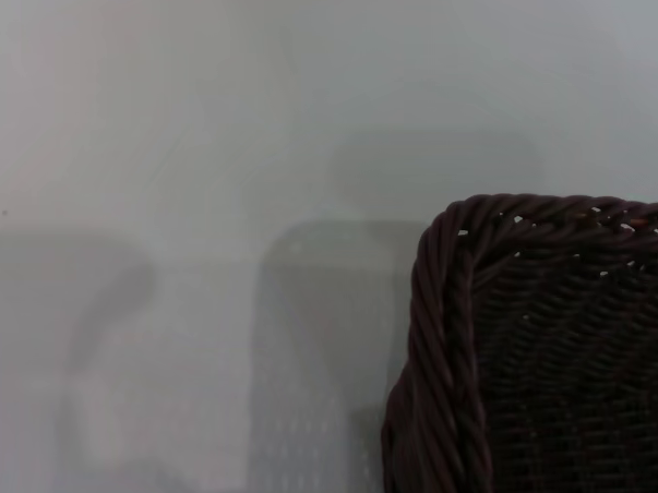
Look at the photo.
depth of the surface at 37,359 Estimated at 9.1 inches.
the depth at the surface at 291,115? Depth: 11.6 inches.
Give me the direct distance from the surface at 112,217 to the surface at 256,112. Looks like 3.1 inches.
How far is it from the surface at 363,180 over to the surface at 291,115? It's about 1.7 inches.
